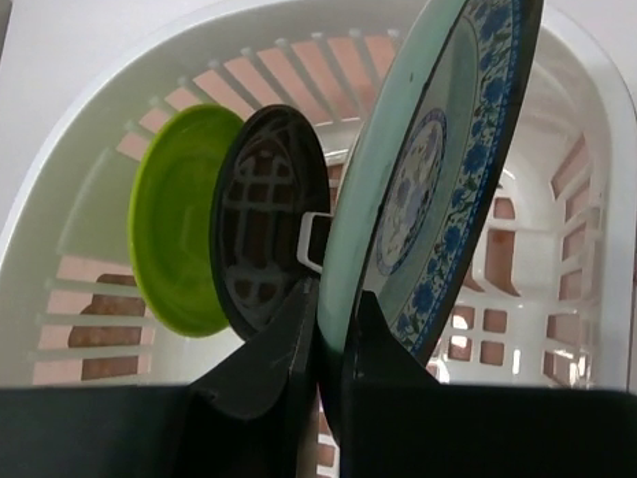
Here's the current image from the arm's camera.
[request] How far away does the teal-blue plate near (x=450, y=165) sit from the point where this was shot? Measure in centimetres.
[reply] 19.9 cm
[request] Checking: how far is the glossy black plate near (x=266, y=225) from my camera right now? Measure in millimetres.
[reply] 341 mm
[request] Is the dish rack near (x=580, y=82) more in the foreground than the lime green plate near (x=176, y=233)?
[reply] Yes
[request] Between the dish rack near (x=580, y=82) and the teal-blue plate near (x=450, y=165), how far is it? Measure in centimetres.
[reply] 8.6 cm
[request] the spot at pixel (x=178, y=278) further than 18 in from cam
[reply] No
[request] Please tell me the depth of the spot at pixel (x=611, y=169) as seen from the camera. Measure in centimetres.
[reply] 21.3 cm
